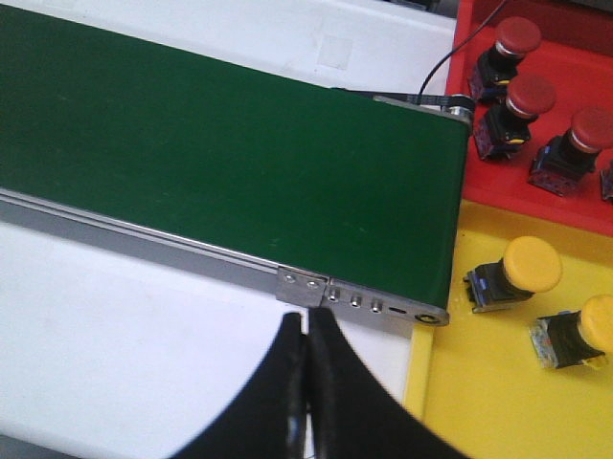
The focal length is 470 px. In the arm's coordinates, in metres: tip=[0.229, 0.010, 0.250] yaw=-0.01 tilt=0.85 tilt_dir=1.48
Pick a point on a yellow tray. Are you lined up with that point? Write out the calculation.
Yellow tray: at (486, 396)
Spot straight below the gripper: (284, 426)
Gap right in the image ≈ 0.145 m
Gap up in the image ≈ 0.019 m
Image right, in the arm's axes = (cos(yaw), sin(yaw)) = (cos(-0.01), sin(-0.01)) = (1.000, -0.010)
Image up, in the arm's axes = (-sin(yaw), cos(yaw)) = (0.010, 1.000)
Move = gap right · image right + gap up · image up = 0.145 · (1.000, -0.010) + 0.019 · (0.010, 1.000) = (0.145, 0.018) m
Target = tip + move = (0.229, 0.010) + (0.145, 0.018) = (0.374, 0.028) m
Distance to move = √(0.145² + 0.018²) = 0.146 m
Lined up (within 0.02 m)? 0.146 ≥ 0.02, so no
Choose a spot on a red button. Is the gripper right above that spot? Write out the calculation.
Red button: at (518, 33)
Spot straight below the gripper: (284, 426)
Gap right in the image ≈ 0.189 m
Gap up in the image ≈ 0.293 m
Image right, in the arm's axes = (cos(yaw), sin(yaw)) = (cos(-0.01), sin(-0.01)) = (1.000, -0.010)
Image up, in the arm's axes = (-sin(yaw), cos(yaw)) = (0.010, 1.000)
Move = gap right · image right + gap up · image up = 0.189 · (1.000, -0.010) + 0.293 · (0.010, 1.000) = (0.192, 0.291) m
Target = tip + move = (0.229, 0.010) + (0.192, 0.291) = (0.421, 0.301) m
Distance to move = √(0.192² + 0.291²) = 0.349 m
Lined up (within 0.02 m)? 0.349 ≥ 0.02, so no
